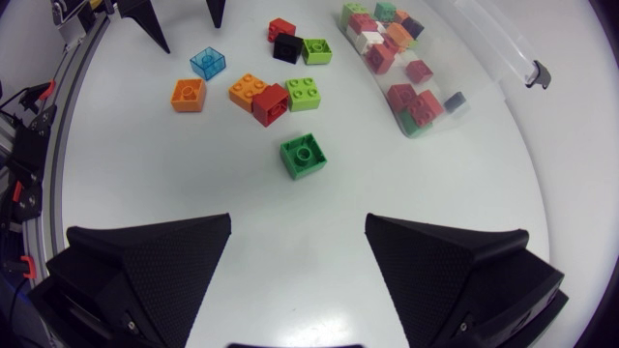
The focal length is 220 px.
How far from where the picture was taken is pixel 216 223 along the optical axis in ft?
0.279

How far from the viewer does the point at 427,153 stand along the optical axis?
0.809ft

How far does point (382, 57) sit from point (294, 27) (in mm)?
119

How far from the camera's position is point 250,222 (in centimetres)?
18.9

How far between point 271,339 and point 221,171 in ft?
0.550

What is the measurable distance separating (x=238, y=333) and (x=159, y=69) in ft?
1.063

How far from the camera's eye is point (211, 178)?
0.197 metres

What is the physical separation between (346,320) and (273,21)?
0.357 metres

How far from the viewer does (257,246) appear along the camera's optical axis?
18.2 centimetres

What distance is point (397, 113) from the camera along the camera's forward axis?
0.811 ft

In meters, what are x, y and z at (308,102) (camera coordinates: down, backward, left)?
(-0.063, -0.226, -0.008)

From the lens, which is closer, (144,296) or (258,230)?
(144,296)

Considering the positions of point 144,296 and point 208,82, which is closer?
point 144,296

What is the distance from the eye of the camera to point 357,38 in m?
0.274

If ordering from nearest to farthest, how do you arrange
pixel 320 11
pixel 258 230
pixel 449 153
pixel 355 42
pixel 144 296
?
pixel 144 296, pixel 258 230, pixel 449 153, pixel 355 42, pixel 320 11

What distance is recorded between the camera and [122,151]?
0.620 ft

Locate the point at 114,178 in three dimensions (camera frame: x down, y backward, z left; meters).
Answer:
(0.017, -0.177, 0.204)

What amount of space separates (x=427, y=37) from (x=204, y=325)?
1.099 ft

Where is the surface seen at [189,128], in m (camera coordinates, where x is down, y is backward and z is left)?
(-0.037, -0.211, 0.119)

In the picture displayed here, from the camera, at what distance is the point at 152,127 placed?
0.672 feet

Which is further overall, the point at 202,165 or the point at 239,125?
the point at 239,125

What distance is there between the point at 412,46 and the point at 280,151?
175mm

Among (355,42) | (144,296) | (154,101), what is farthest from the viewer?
(355,42)
